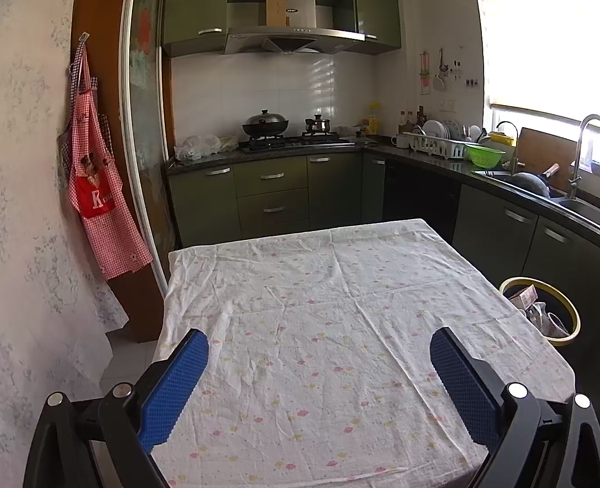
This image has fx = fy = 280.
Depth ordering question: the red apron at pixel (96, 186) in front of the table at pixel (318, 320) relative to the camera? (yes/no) No.
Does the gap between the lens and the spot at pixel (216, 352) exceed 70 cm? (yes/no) No.
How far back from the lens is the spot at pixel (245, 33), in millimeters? Around 1292 mm.
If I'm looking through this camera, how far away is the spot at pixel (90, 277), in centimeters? Around 91.2 cm.
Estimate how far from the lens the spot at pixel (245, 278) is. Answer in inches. Around 20.3 in.
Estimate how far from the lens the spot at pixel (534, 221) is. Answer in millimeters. Around 692 mm.
